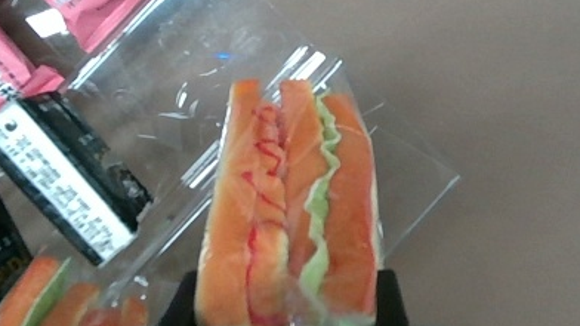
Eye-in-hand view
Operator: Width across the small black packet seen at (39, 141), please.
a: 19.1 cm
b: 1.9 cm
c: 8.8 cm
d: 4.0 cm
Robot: d: 4.0 cm
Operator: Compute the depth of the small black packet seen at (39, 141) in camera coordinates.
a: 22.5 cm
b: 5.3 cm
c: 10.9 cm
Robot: a: 22.5 cm
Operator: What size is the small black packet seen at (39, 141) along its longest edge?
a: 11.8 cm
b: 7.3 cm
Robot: b: 7.3 cm
